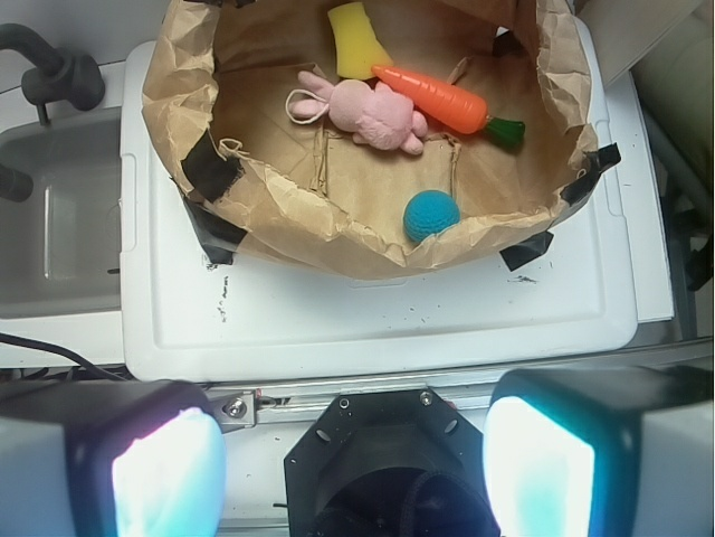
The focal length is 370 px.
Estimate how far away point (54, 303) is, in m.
0.315
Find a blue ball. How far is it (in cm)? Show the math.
Position in the image: (430, 212)
Endpoints: (405, 225), (454, 200)
Size in the image = √((454 − 405)² + (225 − 200)²) = 55 px
Actual size ≈ 3.9 cm
Distance from the camera = focal length × actual size ÷ size in the image = 370 × 3.9 ÷ 55 = 26.2 cm
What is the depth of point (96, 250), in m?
0.333
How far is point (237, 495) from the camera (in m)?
0.283
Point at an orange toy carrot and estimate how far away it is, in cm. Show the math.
Position in the image: (455, 106)
Endpoints: (372, 66), (521, 140)
Size in the image = √((521 − 372)² + (140 − 66)²) = 166 px
Actual size ≈ 12.8 cm
Distance from the camera = focal length × actual size ÷ size in the image = 370 × 12.8 ÷ 166 = 28.5 cm
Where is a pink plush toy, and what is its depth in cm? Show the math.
Position in the image: (383, 118)
Endpoints: (292, 92), (427, 128)
Size in the image = √((427 − 292)² + (128 − 92)²) = 140 px
Actual size ≈ 11.1 cm
Distance from the camera = focal length × actual size ÷ size in the image = 370 × 11.1 ÷ 140 = 29.3 cm
